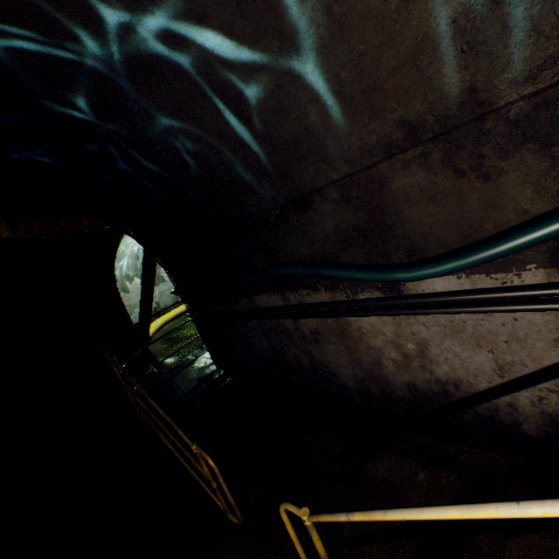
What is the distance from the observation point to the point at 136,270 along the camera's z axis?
1302 centimetres

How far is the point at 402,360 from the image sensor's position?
262cm

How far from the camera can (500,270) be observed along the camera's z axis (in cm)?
185

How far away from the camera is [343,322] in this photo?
288 centimetres

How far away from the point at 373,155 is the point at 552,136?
0.92 metres

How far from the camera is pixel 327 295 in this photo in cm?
287

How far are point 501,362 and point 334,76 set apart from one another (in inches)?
91.1

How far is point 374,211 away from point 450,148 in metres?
0.63

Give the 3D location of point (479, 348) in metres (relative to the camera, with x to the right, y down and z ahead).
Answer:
(1.53, 0.53, 2.14)

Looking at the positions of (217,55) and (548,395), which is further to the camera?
(548,395)

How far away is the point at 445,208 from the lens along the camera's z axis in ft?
6.16

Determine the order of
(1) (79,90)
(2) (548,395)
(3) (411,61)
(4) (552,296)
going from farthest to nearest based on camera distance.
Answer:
(1) (79,90) > (2) (548,395) > (4) (552,296) > (3) (411,61)

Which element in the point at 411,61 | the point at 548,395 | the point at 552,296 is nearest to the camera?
the point at 411,61

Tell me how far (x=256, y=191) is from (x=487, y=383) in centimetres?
255

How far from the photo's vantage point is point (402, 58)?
1.52 metres

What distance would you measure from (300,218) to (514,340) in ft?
6.16

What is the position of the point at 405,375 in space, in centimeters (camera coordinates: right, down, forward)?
(120, 91, 266)

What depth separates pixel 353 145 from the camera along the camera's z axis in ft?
6.47

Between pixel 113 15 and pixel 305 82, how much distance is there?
1.19 m

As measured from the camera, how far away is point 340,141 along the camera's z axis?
2.00 m

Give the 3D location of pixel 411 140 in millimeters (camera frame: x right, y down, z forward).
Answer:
(841, -885, 1776)

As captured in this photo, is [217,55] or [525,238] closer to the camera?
[525,238]

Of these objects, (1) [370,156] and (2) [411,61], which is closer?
(2) [411,61]
